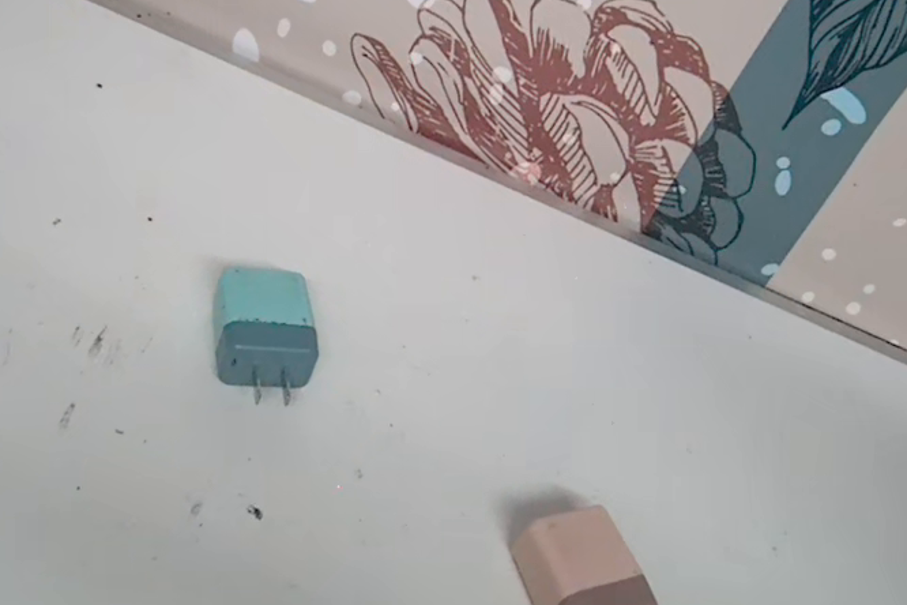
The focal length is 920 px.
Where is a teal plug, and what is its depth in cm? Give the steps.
Position in the image: (267, 327)
Opposite edges: (266, 269), (266, 384)
Apparent span = 384 − 269 = 115 px
True span ≈ 4.9 cm
Distance = focal length × true span ÷ apparent span = 920 × 4.9 ÷ 115 = 39.2 cm
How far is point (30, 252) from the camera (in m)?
0.418
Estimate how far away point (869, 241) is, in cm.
57.3
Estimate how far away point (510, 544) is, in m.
0.394
